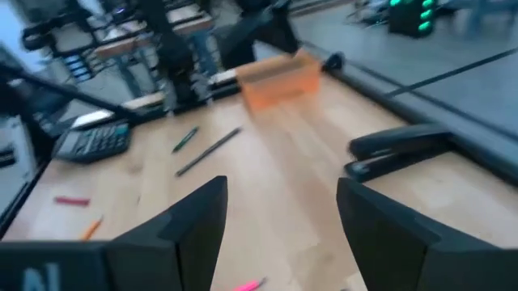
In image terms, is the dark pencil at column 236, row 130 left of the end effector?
yes
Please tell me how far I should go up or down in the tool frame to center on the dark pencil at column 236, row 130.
down by 11.1 cm
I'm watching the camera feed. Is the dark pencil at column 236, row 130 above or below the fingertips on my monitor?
above
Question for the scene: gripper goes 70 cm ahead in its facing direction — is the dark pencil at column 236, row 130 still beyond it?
no
